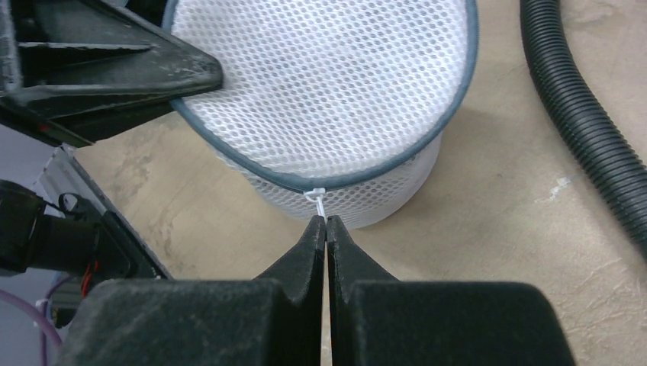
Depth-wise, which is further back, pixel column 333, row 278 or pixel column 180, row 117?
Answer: Looks like pixel column 180, row 117.
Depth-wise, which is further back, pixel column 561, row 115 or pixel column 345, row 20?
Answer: Looks like pixel column 561, row 115.
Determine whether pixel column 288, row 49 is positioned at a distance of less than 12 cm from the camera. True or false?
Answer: false
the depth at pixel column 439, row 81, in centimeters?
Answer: 16.3 cm.
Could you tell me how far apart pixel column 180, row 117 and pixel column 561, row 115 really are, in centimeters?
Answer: My estimate is 42.5 cm.
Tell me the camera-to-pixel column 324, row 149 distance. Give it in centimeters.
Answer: About 16.1 cm.
